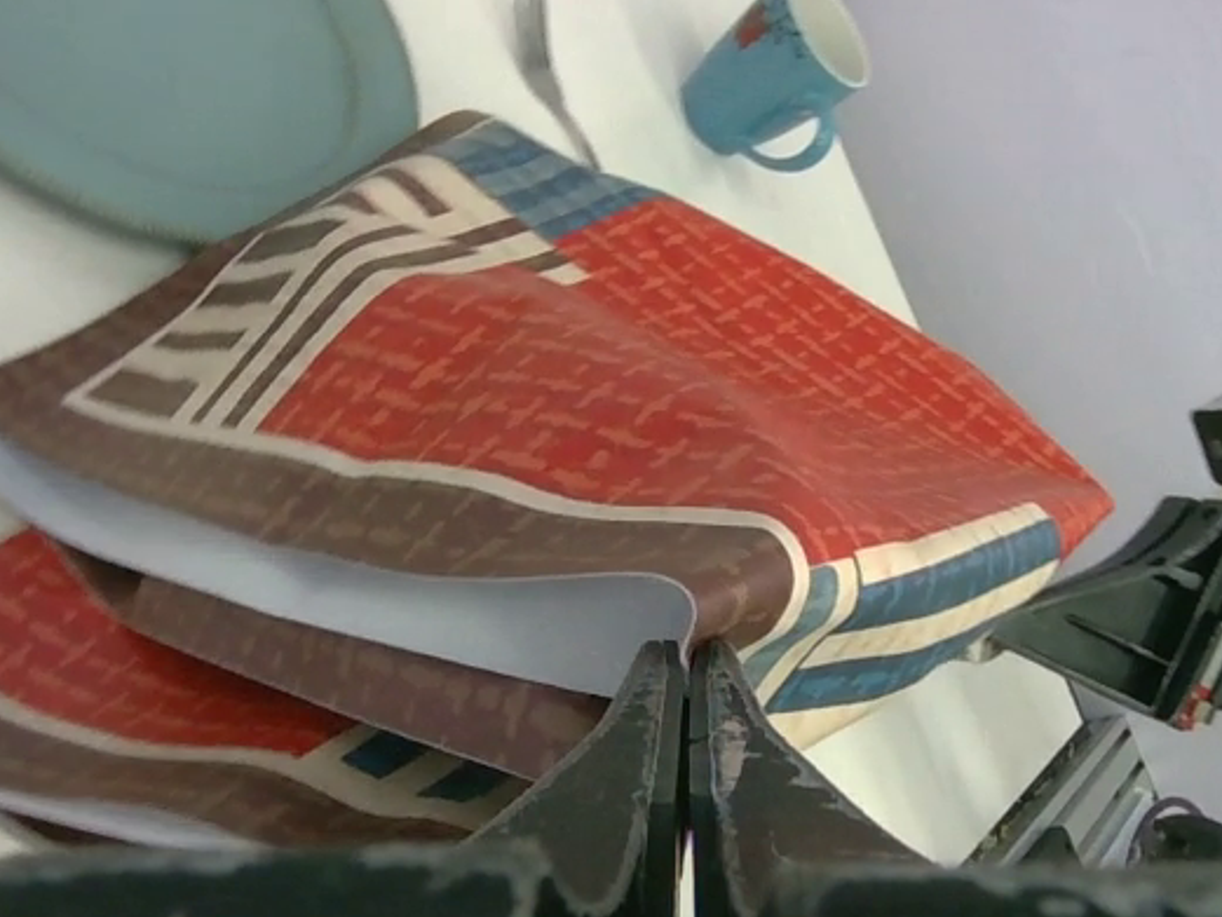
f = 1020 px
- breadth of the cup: 4.6 inches
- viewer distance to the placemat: 8.5 inches
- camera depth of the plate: 14.3 inches
